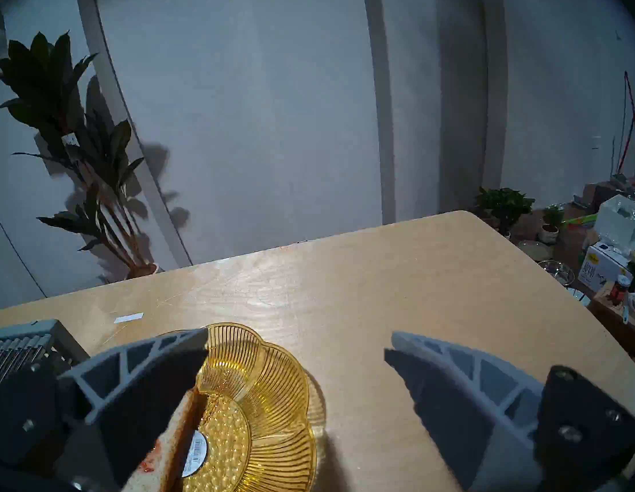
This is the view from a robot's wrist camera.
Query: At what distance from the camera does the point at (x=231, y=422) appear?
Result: 0.21m
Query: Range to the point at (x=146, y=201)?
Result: 1.43m
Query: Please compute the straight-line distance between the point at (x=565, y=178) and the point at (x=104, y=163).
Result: 2.84m
